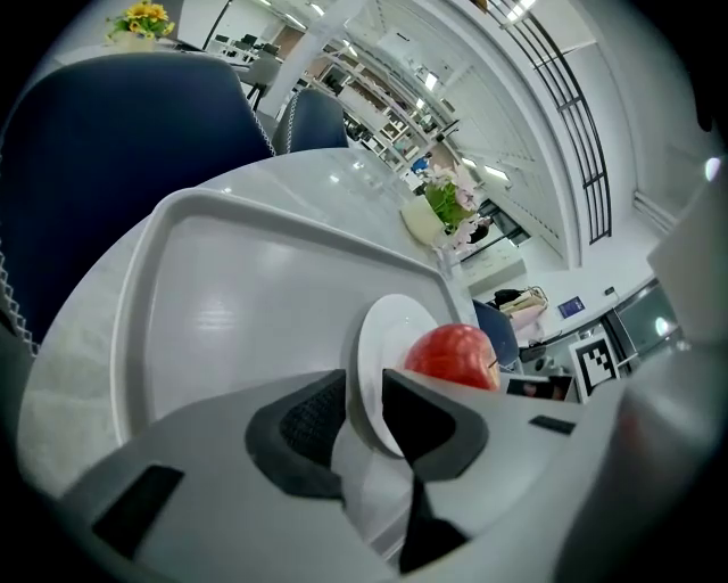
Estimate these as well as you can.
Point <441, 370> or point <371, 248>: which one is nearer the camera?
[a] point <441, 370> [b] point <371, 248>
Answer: a
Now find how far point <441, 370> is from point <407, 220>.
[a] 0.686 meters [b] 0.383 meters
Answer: b
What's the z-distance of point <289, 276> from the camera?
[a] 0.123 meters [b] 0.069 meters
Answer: a
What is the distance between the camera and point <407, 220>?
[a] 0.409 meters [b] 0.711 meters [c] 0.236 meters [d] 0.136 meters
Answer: a
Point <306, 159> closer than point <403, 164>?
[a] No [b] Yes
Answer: b
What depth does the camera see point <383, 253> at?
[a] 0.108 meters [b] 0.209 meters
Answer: b
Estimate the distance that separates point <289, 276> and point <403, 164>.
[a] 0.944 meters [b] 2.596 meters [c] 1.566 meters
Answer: b
